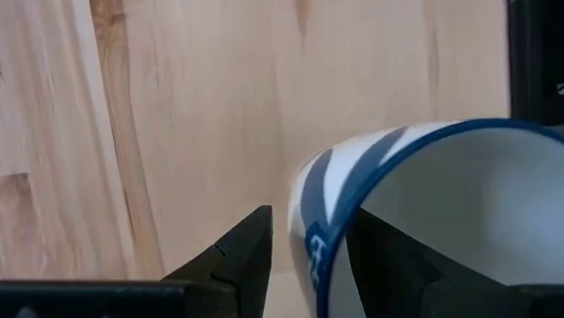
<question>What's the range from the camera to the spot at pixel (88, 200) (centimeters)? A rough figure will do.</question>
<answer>About 16 cm from the camera.</answer>
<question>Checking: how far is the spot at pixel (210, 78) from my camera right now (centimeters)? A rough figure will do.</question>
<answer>Somewhere near 17 cm.</answer>
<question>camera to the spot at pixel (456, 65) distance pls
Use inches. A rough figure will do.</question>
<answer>Roughly 7 in from the viewpoint.</answer>
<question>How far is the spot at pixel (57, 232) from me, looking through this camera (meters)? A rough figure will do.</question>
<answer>Maybe 0.16 m.</answer>
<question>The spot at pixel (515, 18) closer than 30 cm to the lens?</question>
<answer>yes</answer>
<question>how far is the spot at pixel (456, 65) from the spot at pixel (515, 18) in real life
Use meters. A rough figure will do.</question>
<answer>Somewhere around 0.05 m.</answer>
